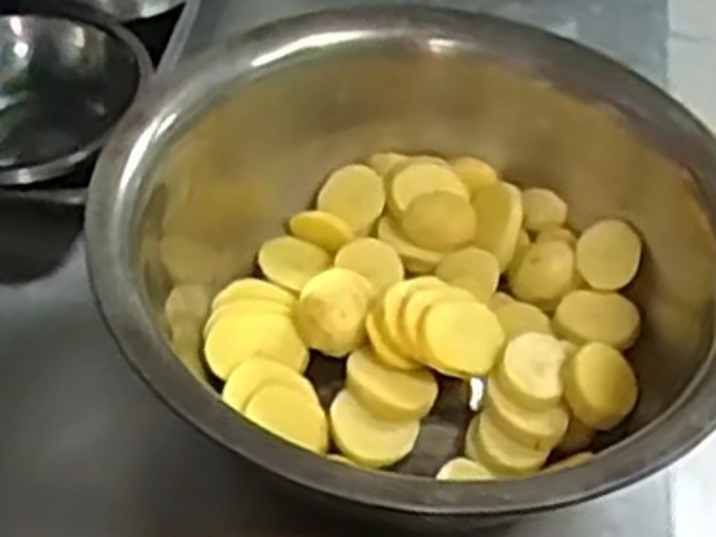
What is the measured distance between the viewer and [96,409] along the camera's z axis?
2.729 feet

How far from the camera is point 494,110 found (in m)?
0.854

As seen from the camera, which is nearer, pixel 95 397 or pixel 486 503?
pixel 486 503

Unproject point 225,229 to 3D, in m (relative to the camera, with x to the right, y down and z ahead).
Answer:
(-0.098, -0.028, 0.877)

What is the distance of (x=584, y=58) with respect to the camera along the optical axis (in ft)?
2.675

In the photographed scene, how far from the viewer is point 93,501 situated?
814mm

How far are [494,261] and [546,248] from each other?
0.128 ft

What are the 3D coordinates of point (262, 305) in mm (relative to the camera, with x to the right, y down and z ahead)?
(-65, 27, 807)

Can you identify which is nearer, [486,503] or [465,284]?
[486,503]

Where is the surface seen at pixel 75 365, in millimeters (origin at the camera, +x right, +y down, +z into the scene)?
(-201, 71, 835)

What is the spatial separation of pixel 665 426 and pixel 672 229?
0.219m

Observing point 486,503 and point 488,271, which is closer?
point 486,503

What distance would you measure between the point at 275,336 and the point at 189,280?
95mm

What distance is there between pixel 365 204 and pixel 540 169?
132 millimetres

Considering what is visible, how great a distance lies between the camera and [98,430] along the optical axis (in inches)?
32.59

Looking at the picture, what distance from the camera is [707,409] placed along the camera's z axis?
621 millimetres

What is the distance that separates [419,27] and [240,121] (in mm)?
144

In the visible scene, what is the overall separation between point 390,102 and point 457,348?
20.6 centimetres

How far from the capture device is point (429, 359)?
2.494 ft

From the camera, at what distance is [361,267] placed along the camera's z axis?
2.752 ft

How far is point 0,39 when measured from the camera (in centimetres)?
92.2
